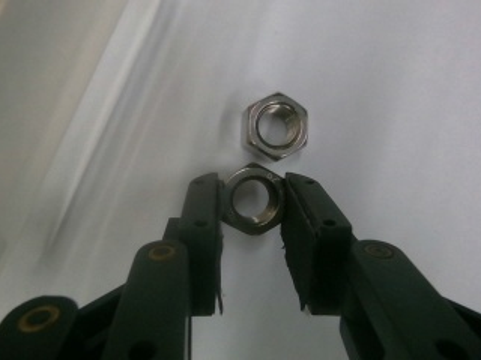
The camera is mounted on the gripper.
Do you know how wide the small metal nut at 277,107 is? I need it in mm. 21 mm
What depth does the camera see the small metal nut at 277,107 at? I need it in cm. 11.3 cm
